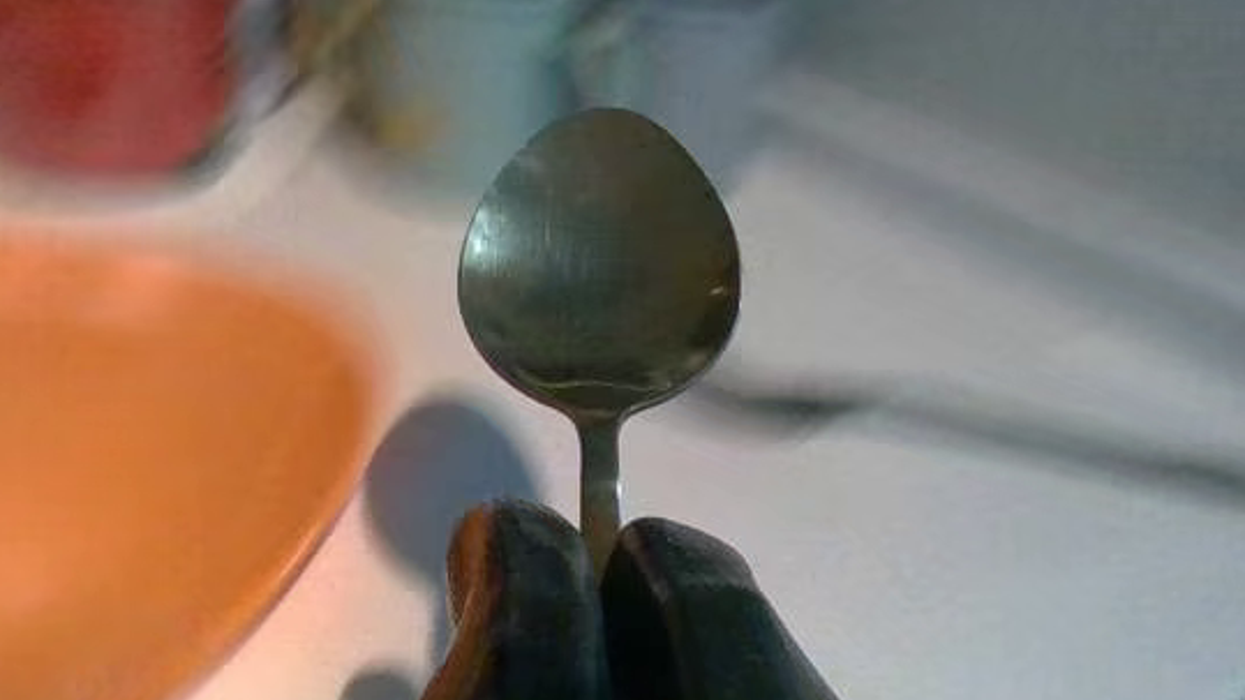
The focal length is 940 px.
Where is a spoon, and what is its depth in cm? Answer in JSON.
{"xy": [601, 271], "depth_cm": 14.1}
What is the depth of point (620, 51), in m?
0.360
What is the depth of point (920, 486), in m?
0.251
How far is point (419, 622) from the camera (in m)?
0.187
